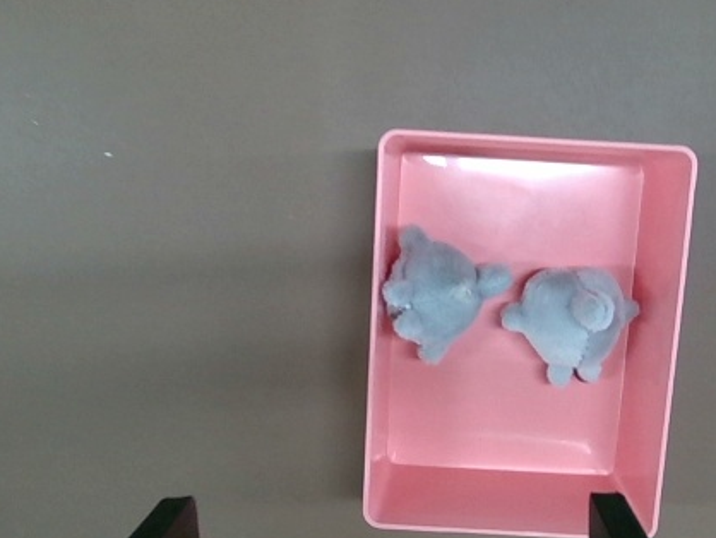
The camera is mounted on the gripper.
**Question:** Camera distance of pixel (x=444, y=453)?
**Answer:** I'd say 629 mm.

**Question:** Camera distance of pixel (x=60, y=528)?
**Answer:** I'd say 692 mm.

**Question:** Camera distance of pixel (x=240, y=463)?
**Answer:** I'd say 657 mm.

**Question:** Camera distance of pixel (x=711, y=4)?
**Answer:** I'd say 536 mm.

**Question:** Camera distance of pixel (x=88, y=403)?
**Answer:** I'd say 668 mm.

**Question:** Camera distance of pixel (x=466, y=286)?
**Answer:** I'd say 541 mm.

